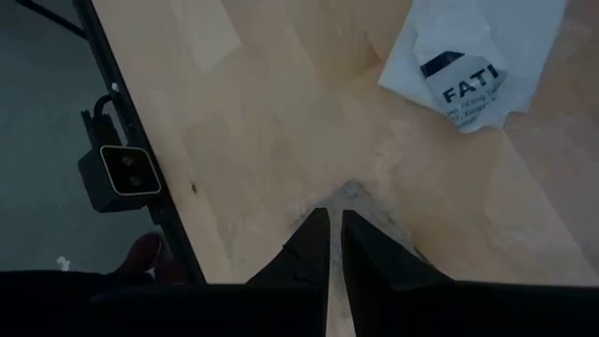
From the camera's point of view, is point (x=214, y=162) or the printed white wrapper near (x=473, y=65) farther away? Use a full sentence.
Of the printed white wrapper near (x=473, y=65) and point (x=214, y=162), the more remote from the camera is point (x=214, y=162).

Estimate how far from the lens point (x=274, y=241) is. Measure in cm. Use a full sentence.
Along the camera's viewing axis, point (x=274, y=241) is 23.6 cm out.

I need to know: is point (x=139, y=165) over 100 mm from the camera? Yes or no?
Yes

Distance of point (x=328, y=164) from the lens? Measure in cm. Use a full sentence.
The camera sees point (x=328, y=164) at a depth of 22.5 cm.

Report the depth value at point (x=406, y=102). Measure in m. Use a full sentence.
Point (x=406, y=102) lies at roughly 0.211 m from the camera.

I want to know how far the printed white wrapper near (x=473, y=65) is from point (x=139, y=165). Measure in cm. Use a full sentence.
A straight line from the printed white wrapper near (x=473, y=65) to point (x=139, y=165) would be 25.3 cm long.

